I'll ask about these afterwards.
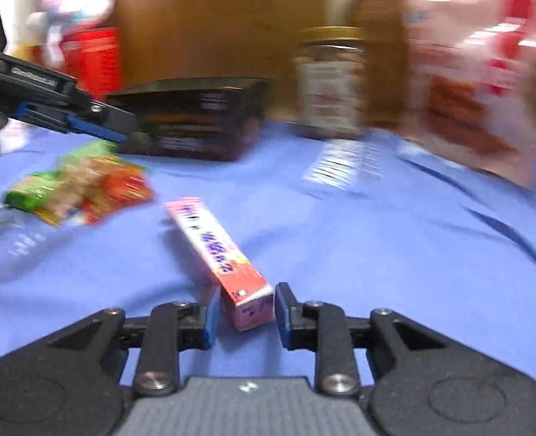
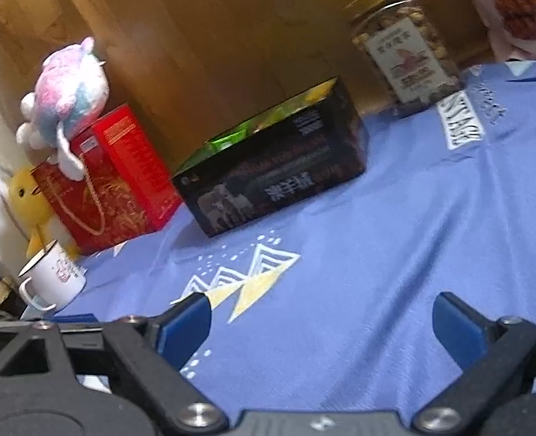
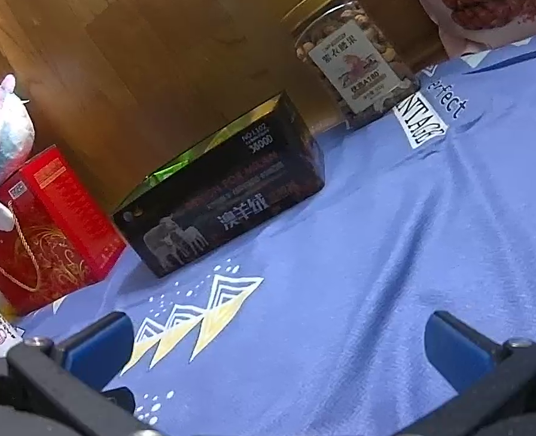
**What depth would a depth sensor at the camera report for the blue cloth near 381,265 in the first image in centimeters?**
About 20.5 cm

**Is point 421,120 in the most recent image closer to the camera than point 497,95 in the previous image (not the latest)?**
No

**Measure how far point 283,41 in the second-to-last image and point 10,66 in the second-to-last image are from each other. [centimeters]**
About 56.7 cm

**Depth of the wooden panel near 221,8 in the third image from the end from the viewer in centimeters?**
About 44.0 cm

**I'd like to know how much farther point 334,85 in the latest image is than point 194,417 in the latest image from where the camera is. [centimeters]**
About 23.2 cm

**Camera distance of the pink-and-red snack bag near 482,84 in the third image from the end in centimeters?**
About 26.1 cm

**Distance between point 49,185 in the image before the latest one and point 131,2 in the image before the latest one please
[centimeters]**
About 33.4 cm

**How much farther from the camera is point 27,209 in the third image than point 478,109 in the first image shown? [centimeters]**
27.3 cm

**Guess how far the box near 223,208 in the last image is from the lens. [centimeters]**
About 41.2 cm

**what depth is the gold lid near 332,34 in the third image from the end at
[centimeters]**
About 35.1 cm

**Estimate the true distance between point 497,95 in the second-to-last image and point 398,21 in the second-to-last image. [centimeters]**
About 14.6 cm

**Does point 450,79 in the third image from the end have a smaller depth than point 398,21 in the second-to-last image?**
Yes

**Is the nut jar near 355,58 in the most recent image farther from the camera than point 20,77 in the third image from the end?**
Yes

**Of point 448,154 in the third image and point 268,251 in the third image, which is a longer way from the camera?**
Point 268,251 in the third image

